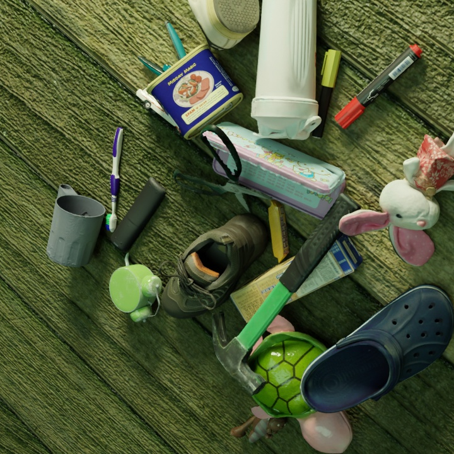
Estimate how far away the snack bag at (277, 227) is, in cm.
89.5
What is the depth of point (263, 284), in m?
0.856
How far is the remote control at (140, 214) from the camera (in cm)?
100.1
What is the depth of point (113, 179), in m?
1.000
